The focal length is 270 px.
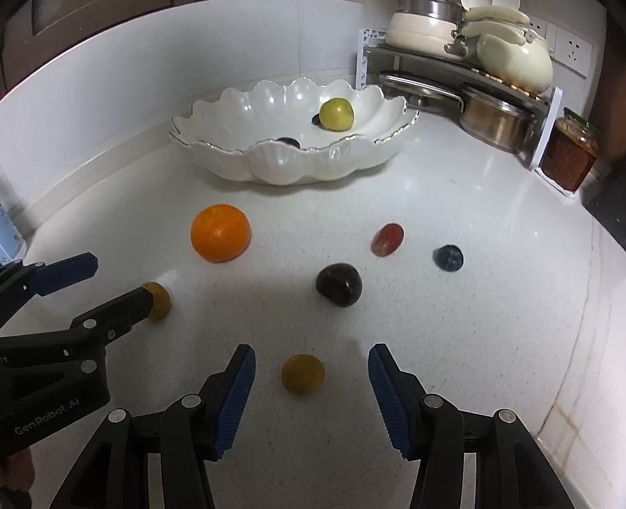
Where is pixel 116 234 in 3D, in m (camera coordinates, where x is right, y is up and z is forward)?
(-0.209, 0.026, 0.226)

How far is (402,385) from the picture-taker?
0.259ft

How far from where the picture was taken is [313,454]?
4.25 inches

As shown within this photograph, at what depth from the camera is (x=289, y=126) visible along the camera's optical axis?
1.162ft

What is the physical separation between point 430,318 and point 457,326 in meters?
0.021

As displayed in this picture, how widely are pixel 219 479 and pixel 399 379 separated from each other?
0.110 metres

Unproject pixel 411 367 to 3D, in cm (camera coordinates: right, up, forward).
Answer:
(5.9, -6.6, 13.9)

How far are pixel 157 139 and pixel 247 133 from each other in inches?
6.82

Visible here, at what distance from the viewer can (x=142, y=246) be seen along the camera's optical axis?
212 mm

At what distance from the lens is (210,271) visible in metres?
0.190

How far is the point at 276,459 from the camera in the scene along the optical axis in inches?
4.16

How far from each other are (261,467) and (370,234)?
0.183 meters

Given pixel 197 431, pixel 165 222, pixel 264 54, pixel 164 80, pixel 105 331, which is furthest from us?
pixel 264 54

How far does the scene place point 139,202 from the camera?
0.860 ft

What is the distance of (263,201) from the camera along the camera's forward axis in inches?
9.69

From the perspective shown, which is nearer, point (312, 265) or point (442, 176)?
point (312, 265)

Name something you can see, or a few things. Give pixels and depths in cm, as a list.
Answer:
- red grape (387, 239): 19.2 cm
- blueberry (449, 258): 18.3 cm
- scalloped white bowl (290, 163): 20.0 cm
- yellow-green fruit (336, 114): 31.6 cm
- dark plum (339, 284): 15.7 cm
- orange (220, 233): 17.7 cm

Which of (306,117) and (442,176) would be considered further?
(306,117)
